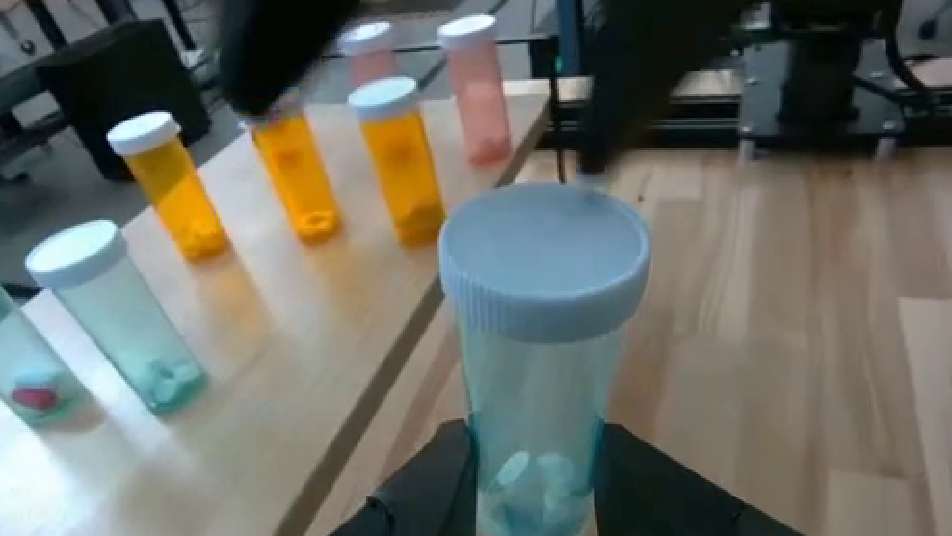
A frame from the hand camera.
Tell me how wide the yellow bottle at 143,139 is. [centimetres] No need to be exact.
roughly 2cm

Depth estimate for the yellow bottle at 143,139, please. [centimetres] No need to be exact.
roughly 25cm

